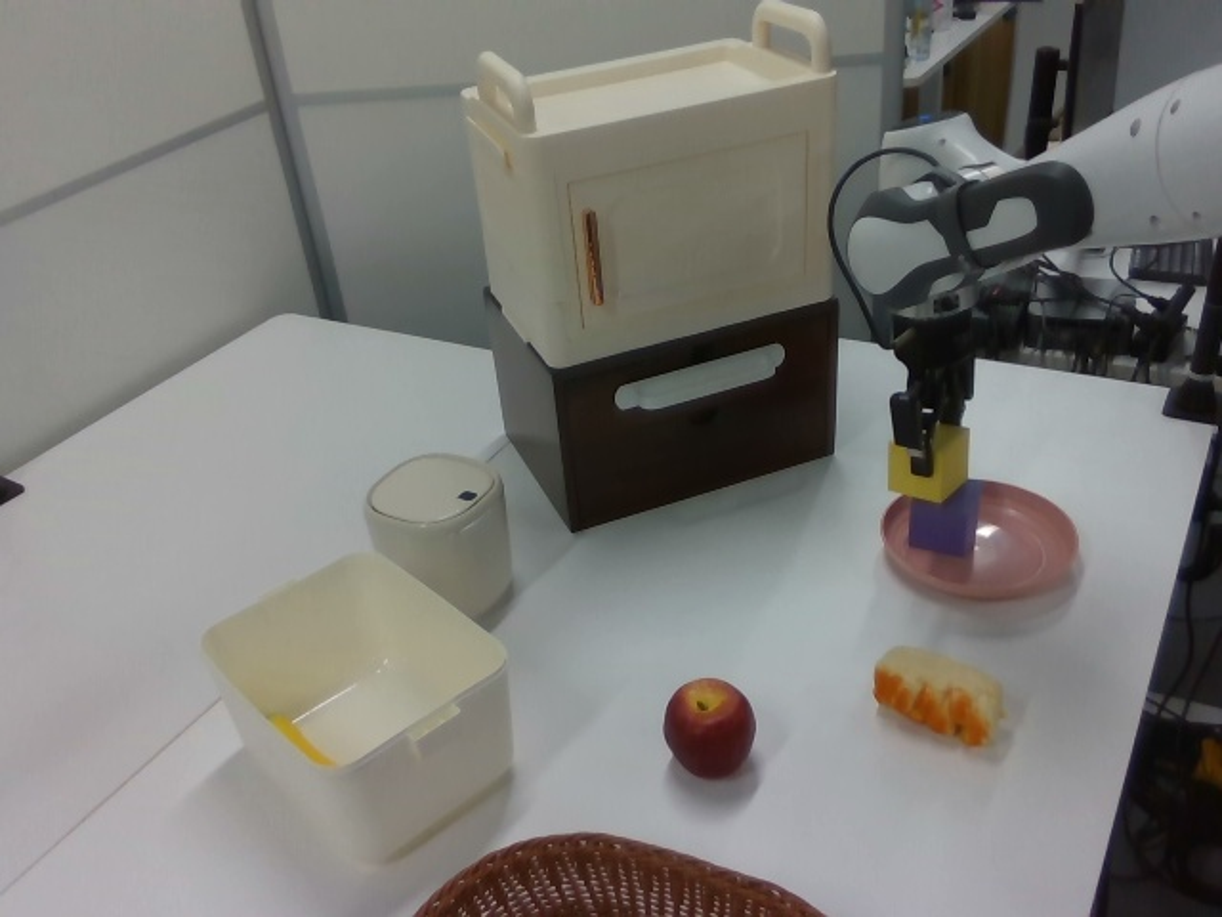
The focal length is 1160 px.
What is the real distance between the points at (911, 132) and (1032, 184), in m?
0.235
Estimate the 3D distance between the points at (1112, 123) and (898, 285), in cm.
21.9
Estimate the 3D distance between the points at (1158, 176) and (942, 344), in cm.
37.5
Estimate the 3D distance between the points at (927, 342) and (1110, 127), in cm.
35.0
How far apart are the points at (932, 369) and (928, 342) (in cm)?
3.3
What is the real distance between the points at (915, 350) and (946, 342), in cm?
3.0
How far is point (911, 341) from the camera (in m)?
1.128
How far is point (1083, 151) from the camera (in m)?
0.796
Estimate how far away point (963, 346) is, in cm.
112.5
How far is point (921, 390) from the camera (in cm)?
114.1
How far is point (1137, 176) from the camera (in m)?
0.769
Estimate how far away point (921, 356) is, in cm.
112.9
